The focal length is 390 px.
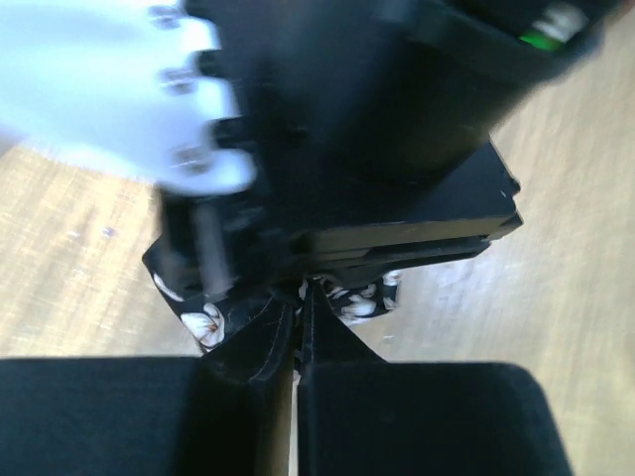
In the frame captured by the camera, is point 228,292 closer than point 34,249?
Yes

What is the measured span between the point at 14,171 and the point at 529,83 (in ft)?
0.862

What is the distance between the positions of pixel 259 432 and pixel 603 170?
0.236m

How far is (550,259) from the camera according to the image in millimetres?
206

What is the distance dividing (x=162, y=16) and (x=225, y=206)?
0.149 feet

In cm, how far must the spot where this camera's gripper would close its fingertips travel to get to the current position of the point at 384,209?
7.5

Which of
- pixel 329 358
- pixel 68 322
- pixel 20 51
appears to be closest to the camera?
pixel 20 51

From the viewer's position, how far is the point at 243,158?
0.239 ft

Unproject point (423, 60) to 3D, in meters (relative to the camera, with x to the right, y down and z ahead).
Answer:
(0.016, -0.029, 0.061)

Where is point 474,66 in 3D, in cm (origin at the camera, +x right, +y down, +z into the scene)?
(2.4, -2.8, 6.1)

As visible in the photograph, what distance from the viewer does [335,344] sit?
86 millimetres

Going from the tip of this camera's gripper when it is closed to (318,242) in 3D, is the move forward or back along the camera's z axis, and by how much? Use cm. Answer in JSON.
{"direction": "back", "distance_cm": 7.2}

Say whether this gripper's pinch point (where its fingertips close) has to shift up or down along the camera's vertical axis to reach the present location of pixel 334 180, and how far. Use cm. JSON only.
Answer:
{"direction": "up", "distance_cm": 3.1}

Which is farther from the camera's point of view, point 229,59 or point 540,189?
point 540,189

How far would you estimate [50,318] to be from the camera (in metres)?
0.204

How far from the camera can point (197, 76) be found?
3.04 inches

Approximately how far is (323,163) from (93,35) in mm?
46

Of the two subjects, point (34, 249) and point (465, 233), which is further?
point (34, 249)

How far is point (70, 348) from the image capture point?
0.201 m

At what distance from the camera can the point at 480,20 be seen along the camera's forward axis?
0.182ft

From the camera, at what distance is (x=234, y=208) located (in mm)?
71

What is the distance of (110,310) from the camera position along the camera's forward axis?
0.670 ft

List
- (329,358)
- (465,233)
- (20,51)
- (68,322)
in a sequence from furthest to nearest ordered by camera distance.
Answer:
(68,322) → (465,233) → (329,358) → (20,51)

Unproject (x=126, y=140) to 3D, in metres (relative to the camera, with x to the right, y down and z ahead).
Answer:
(-0.032, -0.017, 0.063)

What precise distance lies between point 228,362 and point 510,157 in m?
0.202

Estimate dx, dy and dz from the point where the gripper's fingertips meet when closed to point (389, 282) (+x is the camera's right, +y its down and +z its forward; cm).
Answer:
(4.1, 0.1, 4.7)

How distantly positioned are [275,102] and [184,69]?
0.019m
